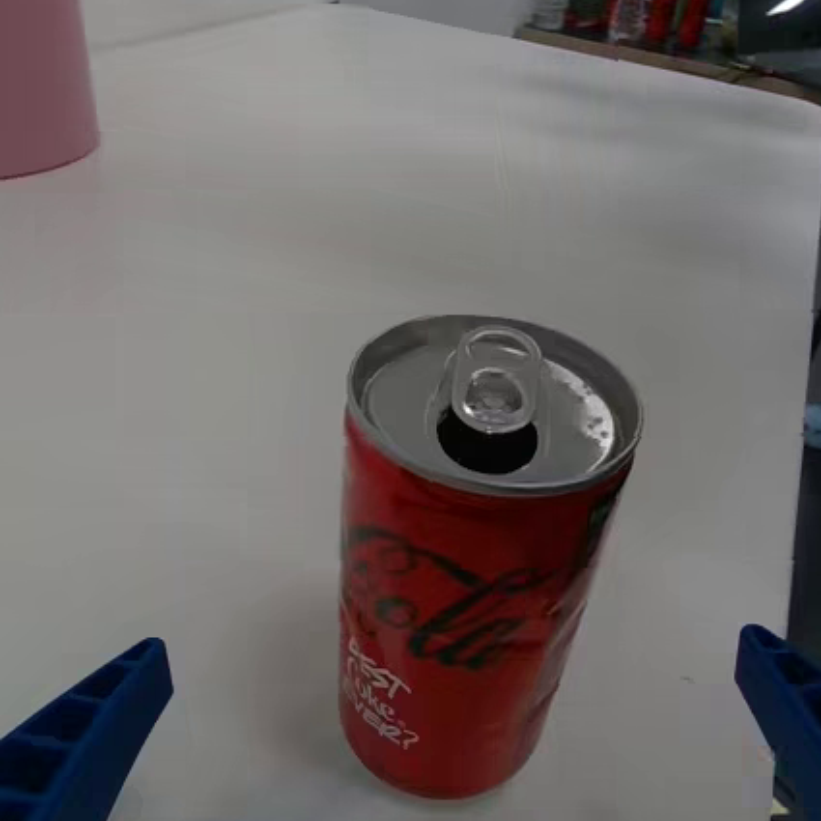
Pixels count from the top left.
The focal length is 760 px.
Query: What width must the gripper clear to close on the can (cm)? No need to be exact.
Result: 5 cm
Query: What's the camera's distance to the can (cm)? No need to be exact.
Result: 13 cm
